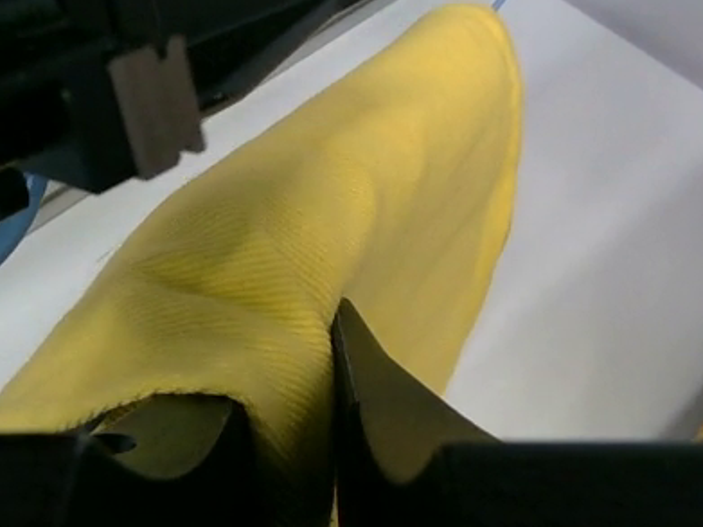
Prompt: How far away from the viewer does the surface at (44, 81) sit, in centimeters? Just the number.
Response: 5.8

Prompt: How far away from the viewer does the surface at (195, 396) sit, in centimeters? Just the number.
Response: 9.1

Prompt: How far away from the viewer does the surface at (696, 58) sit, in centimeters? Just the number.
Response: 61.7

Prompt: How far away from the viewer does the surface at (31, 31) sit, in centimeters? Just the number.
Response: 5.4

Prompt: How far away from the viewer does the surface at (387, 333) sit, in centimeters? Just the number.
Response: 18.0

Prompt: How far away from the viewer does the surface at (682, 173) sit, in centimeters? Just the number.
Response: 56.0

